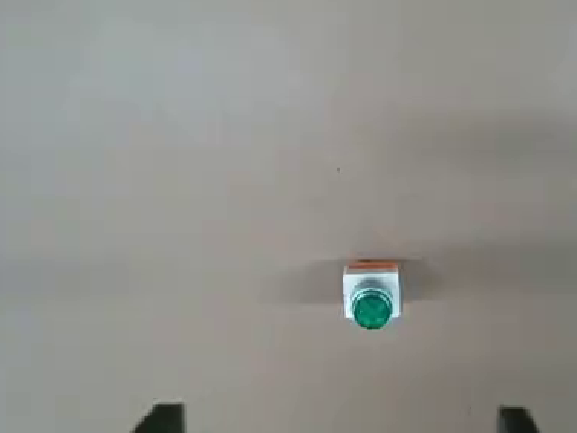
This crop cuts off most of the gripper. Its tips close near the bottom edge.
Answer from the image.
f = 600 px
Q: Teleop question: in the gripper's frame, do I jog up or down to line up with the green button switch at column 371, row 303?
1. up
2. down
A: 2
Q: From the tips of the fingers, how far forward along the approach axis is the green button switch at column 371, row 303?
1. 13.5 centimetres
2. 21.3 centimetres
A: 2
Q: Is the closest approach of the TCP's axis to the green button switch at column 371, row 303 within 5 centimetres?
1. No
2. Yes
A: 2
